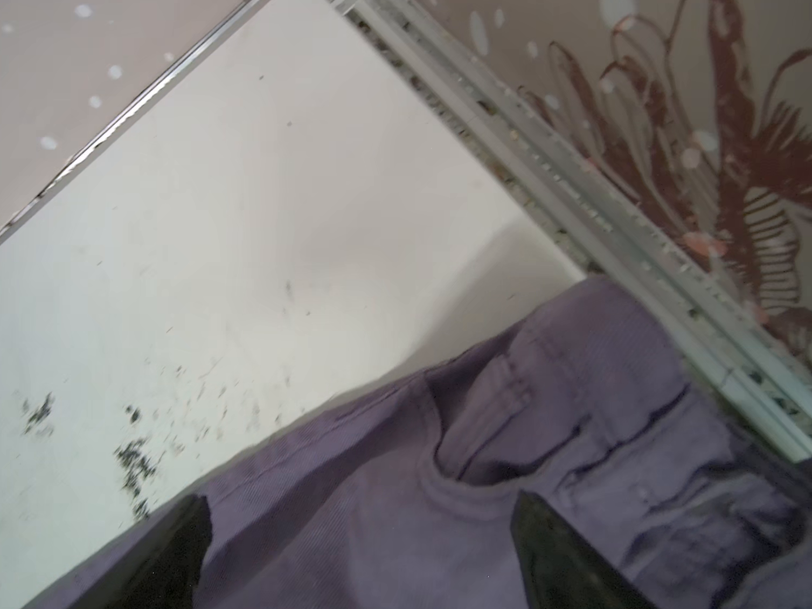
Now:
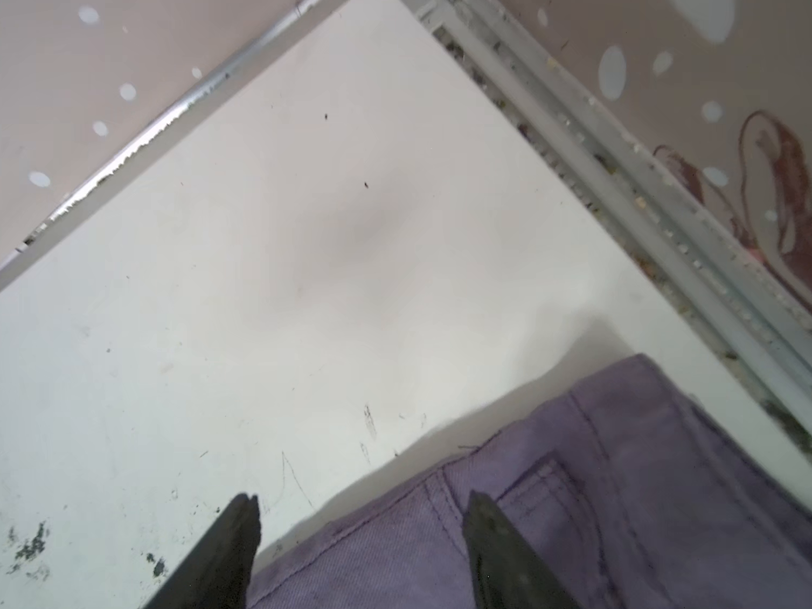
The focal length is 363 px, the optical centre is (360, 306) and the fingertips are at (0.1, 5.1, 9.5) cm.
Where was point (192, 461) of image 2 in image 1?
[161, 336]
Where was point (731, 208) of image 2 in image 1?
[568, 126]
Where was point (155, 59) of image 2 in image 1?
[135, 45]
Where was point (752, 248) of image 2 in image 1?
[588, 157]
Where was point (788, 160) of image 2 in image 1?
[577, 76]
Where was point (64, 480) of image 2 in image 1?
[65, 361]
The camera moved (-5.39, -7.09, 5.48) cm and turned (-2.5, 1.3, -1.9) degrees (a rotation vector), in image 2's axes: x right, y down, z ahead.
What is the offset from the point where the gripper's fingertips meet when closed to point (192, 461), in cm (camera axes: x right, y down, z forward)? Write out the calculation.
Match in image 1: (161, 336)
Lens distortion: small
With the camera's turn undone = (161, 336) rotated by (2.5, -1.3, 1.9) degrees = (150, 314)
Disparity in y = 314 - 461 = -147 px
Pixels from centre = 314 - 306 = 8 px
Depth = (focal length * move down - pixels from centre * move ahead) / disparity = (363 * (-7.09) - 8 * 5.48) / (-147) = (-2573.67 - 43.84) / (-147) = -2617.51 / (-147) = 17.8 cm
Right of the camera ~ -8.2 cm
Down from the camera ~ 7.1 cm
Offset = (right, down, depth) - fingertips = (-8.2, 7.1, 17.8) - (0.1, 5.1, 9.5) = (-8.3, 2.0, 8.3) cm
Is that point where the fingertips would close? no
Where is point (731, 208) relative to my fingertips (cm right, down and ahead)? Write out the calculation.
Match in image 1: (568, 126)
Lens distortion: small
With the camera's turn undone = (568, 126) rotated by (2.5, -1.3, 1.9) degrees = (568, 115)
Disparity in x = 568 - 731 = -163 px
Pixels from centre = 568 - 360 = 208 px
Depth = (focal length * move right - pixels from centre * move ahead) / disparity = (363 * (-5.39) - 208 * 5.48) / (-163) = (-1956.57 - 1139.84) / (-163) = -3096.41 / (-163) = 19.0 cm
Right of the camera ~ 19.5 cm
Down from the camera ~ -4.8 cm
Offset = (right, down, depth) - fingertips = (19.5, -4.8, 19.0) - (0.1, 5.1, 9.5) = (19.4, -9.9, 9.5) cm
Is that point where the fingertips would close? no
